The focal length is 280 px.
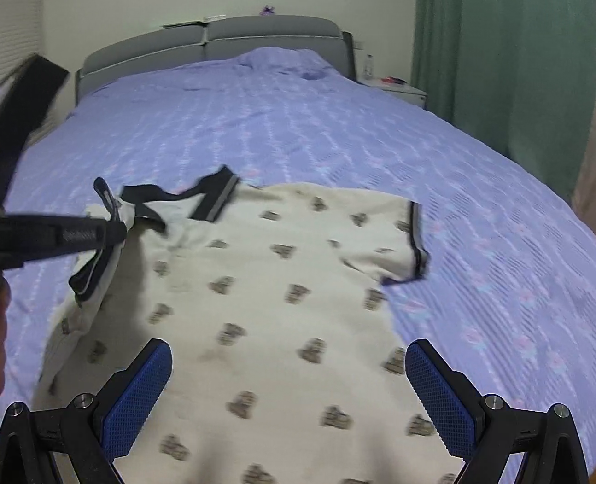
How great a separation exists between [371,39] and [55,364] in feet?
8.039

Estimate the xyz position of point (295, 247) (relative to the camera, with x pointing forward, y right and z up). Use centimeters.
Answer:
(28.8, -0.3, -0.6)

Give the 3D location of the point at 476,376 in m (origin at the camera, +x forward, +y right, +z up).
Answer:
(0.191, 0.157, -0.114)

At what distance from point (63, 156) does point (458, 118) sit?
6.680 ft

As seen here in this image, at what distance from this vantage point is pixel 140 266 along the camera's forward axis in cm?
25.4

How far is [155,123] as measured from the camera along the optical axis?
62.8cm

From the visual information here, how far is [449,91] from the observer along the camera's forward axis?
1515mm

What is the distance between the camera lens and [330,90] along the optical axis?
2.998ft

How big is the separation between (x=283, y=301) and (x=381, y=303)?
0.272 feet

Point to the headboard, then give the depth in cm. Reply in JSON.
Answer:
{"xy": [216, 41], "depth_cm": 141.5}

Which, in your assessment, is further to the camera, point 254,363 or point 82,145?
point 82,145

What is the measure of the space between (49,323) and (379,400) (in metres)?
0.329

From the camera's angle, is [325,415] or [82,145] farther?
[82,145]

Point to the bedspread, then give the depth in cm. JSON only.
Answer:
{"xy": [330, 123], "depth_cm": 57.7}

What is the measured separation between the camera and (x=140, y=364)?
84 mm

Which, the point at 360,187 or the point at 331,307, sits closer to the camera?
the point at 331,307

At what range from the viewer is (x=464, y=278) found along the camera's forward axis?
26.9 cm

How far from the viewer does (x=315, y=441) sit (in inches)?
6.45

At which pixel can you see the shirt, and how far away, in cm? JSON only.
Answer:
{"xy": [284, 308], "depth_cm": 23.6}

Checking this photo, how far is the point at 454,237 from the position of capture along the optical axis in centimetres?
31.5

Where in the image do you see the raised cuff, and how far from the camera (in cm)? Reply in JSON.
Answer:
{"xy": [100, 262], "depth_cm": 17.4}
